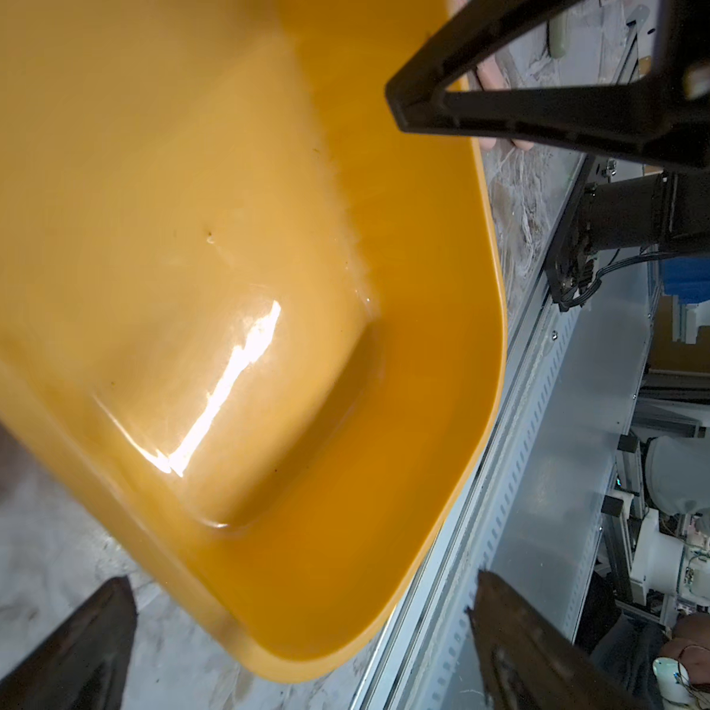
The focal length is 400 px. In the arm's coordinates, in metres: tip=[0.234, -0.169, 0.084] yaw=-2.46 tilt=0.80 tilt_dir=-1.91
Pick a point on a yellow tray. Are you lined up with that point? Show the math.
Yellow tray: at (130, 196)
Where the gripper would land if it went straight down: (181, 506)
Gap right in the picture: about -0.016 m
Gap up in the picture: about 0.099 m
Picture right, in the arm's axes = (cos(yaw), sin(yaw)) = (cos(-2.46), sin(-2.46)) = (-0.777, -0.630)
Picture up, in the arm's axes = (-sin(yaw), cos(yaw)) = (0.630, -0.777)
Move = gap right * picture right + gap up * picture up = -0.016 * (-0.777, -0.630) + 0.099 * (0.630, -0.777) = (0.075, -0.067) m
Target = tip + move = (0.234, -0.169) + (0.075, -0.067) = (0.309, -0.236) m
Distance to move = sqrt(0.075^2 + (-0.067)^2) = 0.101 m
Lined up (within 0.02 m)? 0.101 >= 0.02, so no
